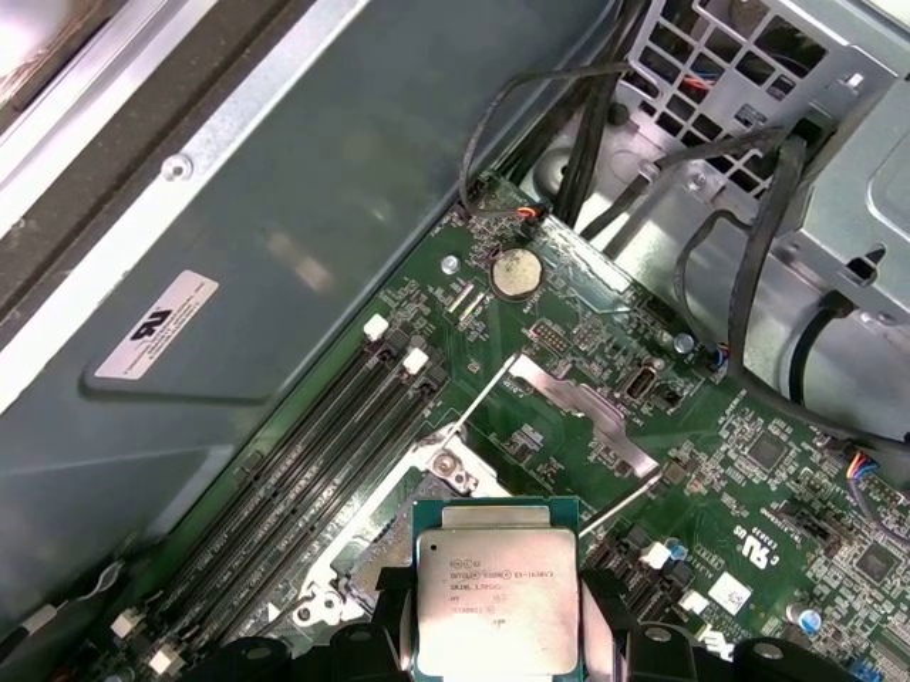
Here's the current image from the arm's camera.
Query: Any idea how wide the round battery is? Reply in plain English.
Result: Just about 0.8 inches.
